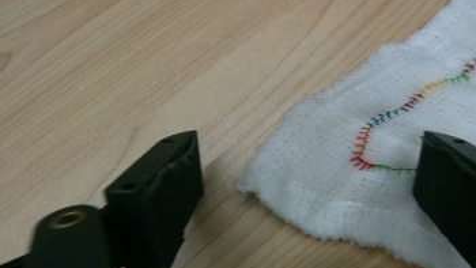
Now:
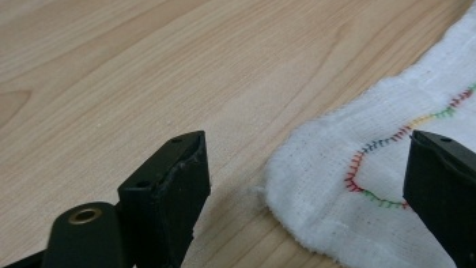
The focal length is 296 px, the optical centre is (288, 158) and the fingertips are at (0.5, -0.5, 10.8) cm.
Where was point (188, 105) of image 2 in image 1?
[175, 64]
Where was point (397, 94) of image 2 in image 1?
[403, 60]
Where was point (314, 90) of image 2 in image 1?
[312, 45]
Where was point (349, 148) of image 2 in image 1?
[352, 126]
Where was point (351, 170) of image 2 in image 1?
[357, 149]
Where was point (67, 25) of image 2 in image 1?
out of view
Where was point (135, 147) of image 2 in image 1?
[120, 110]
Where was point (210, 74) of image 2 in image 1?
[199, 30]
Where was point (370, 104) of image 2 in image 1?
[372, 73]
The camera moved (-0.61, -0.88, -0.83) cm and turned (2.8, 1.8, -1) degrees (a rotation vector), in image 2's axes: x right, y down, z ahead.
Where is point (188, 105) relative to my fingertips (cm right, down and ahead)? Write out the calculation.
Same point in image 1: (175, 64)
Lens distortion: small
Corrected for the turn = (175, 64) rotated by (-2.8, -1.8, 1) degrees = (167, 77)
Parallax in y = 77 - 105 = -28 px
Pixels from centre = 77 - 158 = -81 px
Depth = (focal length * move down - pixels from centre * move ahead) / parallax = (296 * (-0.88) - (-81) * (-0.83)) / (-28) = (-260.48 - 67.23) / (-28) = -327.71 / (-28) = 11.7 cm
Right of the camera = (x - centre x) * depth / focal length = (188 - 288) * 11.7 / 296 = -4.0 cm
Down from the camera = (y - centre y) * depth / focal length = (105 - 158) * 11.7 / 296 = -2.1 cm
From the fingertips = (right, down, depth) - fingertips = (-4.0, -2.1, 11.7) - (0.5, -0.5, 10.8) = (-4.5, -1.6, 0.9) cm
Is that point where the fingertips would close? maybe
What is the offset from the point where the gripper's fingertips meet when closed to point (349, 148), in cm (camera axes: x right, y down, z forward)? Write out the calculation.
Same point in image 1: (352, 126)
Lens distortion: small
Corrected for the turn = (352, 126) rotated by (-2.8, -1.8, 1) degrees = (343, 142)
Parallax in x = 343 - 349 = -6 px, too small to triangulate
Depth: about 12.3 cm
Right of the camera = (x - centre x) * depth / focal length = (349 - 288) * 12.3 / 296 = 2.5 cm
Down from the camera = (y - centre y) * depth / focal length = (148 - 158) * 12.3 / 296 = -0.4 cm
From the fingertips = (right, down, depth) - fingertips = (2.5, -0.4, 12.3) - (0.5, -0.5, 10.8) = (2.0, 0.1, 1.5) cm
Is that point where the fingertips would close? maybe
